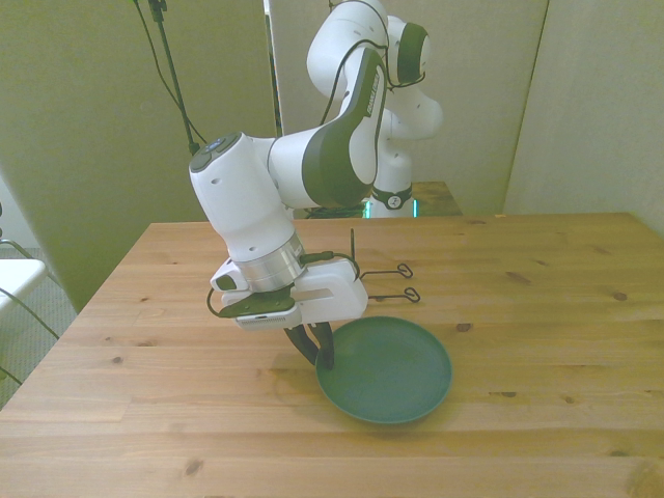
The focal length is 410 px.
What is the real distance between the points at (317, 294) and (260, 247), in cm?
9.7
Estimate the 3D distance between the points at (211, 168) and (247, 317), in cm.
23.2
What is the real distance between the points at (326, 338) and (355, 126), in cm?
28.7
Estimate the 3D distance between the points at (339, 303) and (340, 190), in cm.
14.2
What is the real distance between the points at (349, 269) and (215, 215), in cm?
16.7
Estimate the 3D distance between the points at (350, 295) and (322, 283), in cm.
3.7
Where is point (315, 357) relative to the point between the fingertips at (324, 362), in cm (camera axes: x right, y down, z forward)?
-1.2, -0.7, 0.1
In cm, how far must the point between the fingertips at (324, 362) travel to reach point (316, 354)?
1.6
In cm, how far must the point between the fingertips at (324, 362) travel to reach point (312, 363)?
1.9
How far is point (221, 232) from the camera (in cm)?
46.7
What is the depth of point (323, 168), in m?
0.443
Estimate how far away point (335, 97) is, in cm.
62.7
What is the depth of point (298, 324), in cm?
57.5
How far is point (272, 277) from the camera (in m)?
0.483
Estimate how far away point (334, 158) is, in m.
0.441
